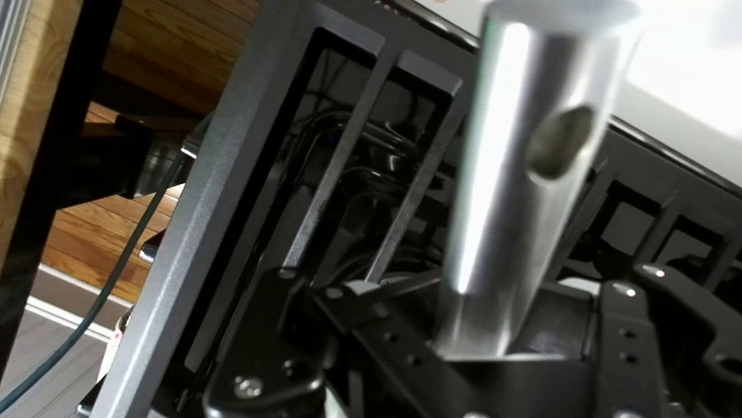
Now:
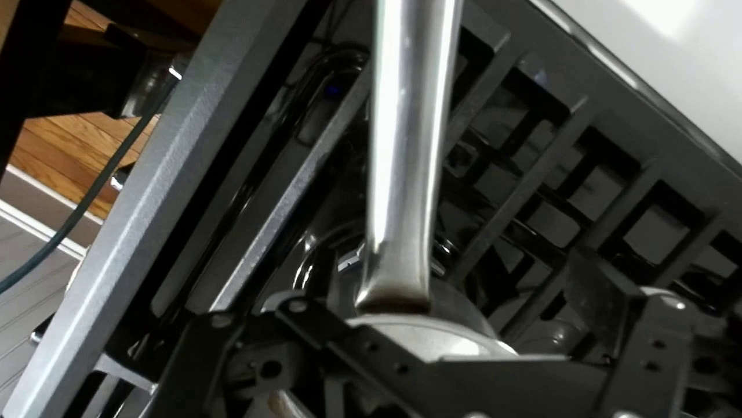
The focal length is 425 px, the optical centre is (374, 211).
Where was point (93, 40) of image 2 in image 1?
[107, 132]
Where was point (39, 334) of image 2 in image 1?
[87, 405]
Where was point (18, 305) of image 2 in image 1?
[49, 393]
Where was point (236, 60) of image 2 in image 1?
[240, 135]
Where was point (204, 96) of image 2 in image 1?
[218, 168]
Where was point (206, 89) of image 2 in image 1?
[219, 162]
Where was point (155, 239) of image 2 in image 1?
[187, 297]
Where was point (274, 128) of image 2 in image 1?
[278, 186]
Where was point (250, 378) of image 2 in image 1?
on the gripper
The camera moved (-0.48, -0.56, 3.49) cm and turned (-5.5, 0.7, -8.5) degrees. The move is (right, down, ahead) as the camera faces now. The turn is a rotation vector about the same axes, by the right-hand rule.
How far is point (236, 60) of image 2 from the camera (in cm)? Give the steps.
In image 1: (240, 135)
Lens distortion: small
Without the rotation = (240, 135) rotated by (5.5, -0.7, 8.5) degrees = (247, 72)
Disparity in y = 72 − 60 = 12 px
Pixels from centre = 72 − 211 = -139 px
Depth = (focal length × move down − pixels from centre × move ahead) / disparity = (425 × (-0.56) − (-139) × 3.49) / 12 = (-238 − (-485.11)) / 12 = 247.11 / 12 = 20.6 cm
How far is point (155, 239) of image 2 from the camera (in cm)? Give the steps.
In image 1: (187, 297)
Lens distortion: small
Without the rotation = (187, 297) rotated by (5.5, -0.7, 8.5) degrees = (175, 227)
Disparity in x = 175 − 155 = 20 px
Pixels from centre = 175 − 374 = -199 px
Depth = (focal length × move right − pixels from centre × move ahead) / disparity = (425 × (-0.48) − (-199) × 3.49) / 20 = (-204 − (-694.51)) / 20 = 490.51 / 20 = 24.5 cm
